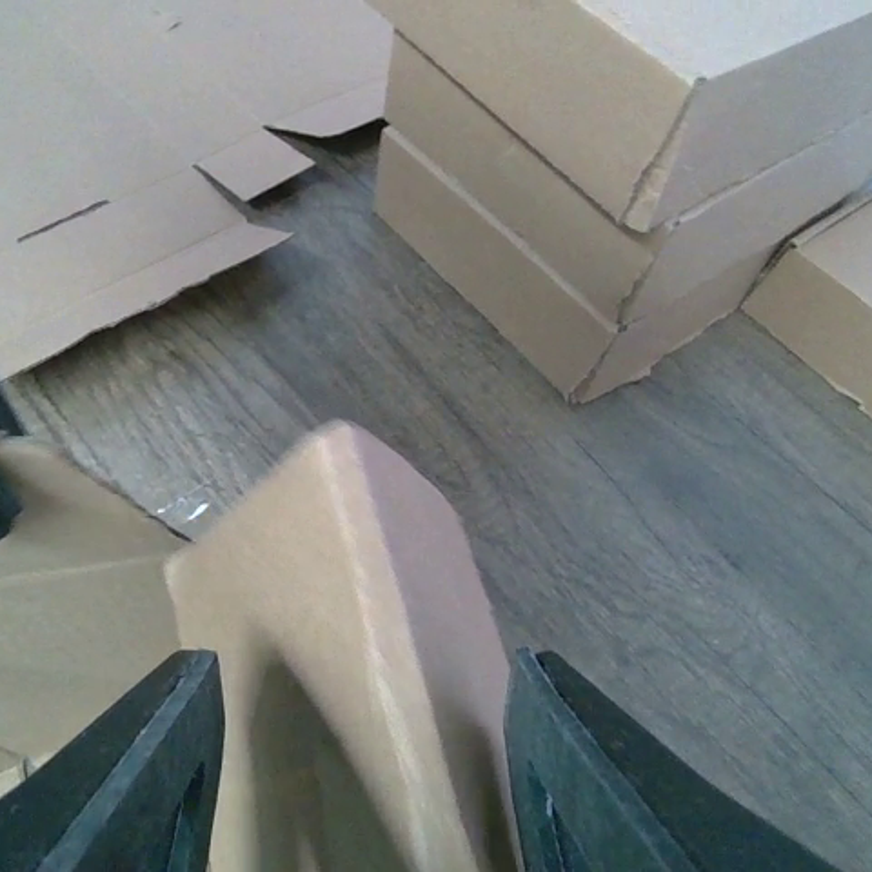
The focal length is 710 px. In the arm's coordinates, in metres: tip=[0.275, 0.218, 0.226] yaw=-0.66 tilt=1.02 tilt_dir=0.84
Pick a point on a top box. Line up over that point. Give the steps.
Top box: pixel (656, 100)
Going straight down, the gripper lands at: (364, 691)
Error right in the picture ≈ 0.106 m
Error up in the picture ≈ 0.208 m
Picture right, in the arm's axes = (cos(yaw), sin(yaw)) = (cos(-0.66), sin(-0.66)) = (0.790, -0.613)
Picture up, in the arm's axes = (-sin(yaw), cos(yaw)) = (0.613, 0.790)
Move = error right × picture right + error up × picture up = 0.106 × (0.790, -0.613) + 0.208 × (0.613, 0.790) = (0.211, 0.099) m
Target = tip + move = (0.275, 0.218) + (0.211, 0.099) = (0.486, 0.317) m
Distance to move = √(0.211² + 0.099²) = 0.233 m
Already lined up (within 0.02 m)? 0.233 ≥ 0.02, so no
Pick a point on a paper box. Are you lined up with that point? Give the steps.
Paper box: pixel (847, 298)
Going straight down, the gripper lands at: (364, 691)
Error right in the picture ≈ 0.285 m
Error up in the picture ≈ 0.251 m
Picture right, in the arm's axes = (cos(yaw), sin(yaw)) = (cos(-0.66), sin(-0.66)) = (0.790, -0.613)
Picture up, in the arm's axes = (-sin(yaw), cos(yaw)) = (0.613, 0.790)
Move = error right × picture right + error up × picture up = 0.285 × (0.790, -0.613) + 0.251 × (0.613, 0.790) = (0.379, 0.024) m
Target = tip + move = (0.275, 0.218) + (0.379, 0.024) = (0.654, 0.242) m
Distance to move = √(0.379² + 0.024²) = 0.380 m
Lined up (within 0.02 m)? 0.380 ≥ 0.02, so no
